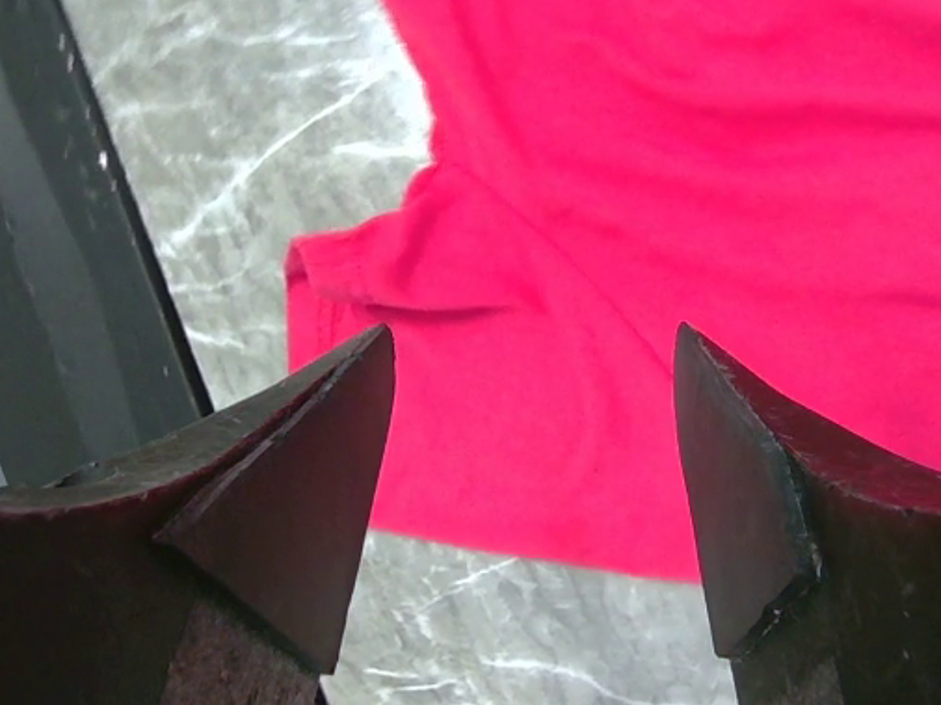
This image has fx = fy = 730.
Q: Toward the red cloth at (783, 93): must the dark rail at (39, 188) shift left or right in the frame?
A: right
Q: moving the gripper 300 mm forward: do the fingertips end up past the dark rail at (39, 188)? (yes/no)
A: yes
